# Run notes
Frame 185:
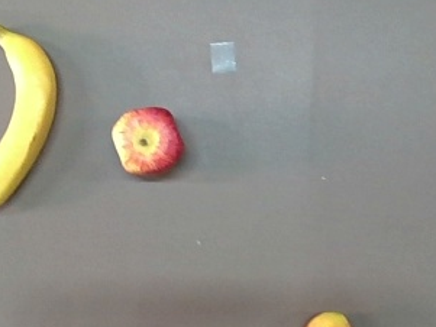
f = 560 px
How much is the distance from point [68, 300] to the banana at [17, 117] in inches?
7.8 inches.
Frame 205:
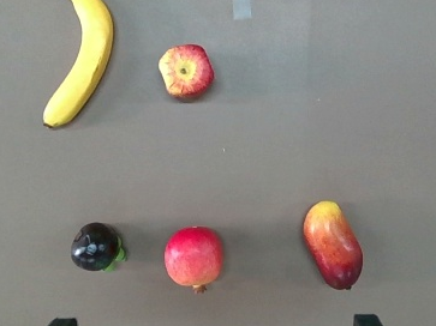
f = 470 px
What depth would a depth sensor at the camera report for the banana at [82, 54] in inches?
23.7 inches.
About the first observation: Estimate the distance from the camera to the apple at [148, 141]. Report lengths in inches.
20.8 inches.
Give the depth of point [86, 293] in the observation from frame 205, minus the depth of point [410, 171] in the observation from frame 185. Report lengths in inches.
3.8 inches.
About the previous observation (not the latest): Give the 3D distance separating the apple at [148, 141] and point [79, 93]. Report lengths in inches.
4.6 inches.
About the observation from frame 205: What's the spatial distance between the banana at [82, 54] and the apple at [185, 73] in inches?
5.5 inches.
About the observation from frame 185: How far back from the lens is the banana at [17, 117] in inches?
22.2 inches.
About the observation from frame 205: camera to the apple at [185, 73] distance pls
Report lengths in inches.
22.4 inches.
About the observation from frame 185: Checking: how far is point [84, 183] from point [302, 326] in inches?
10.9 inches.
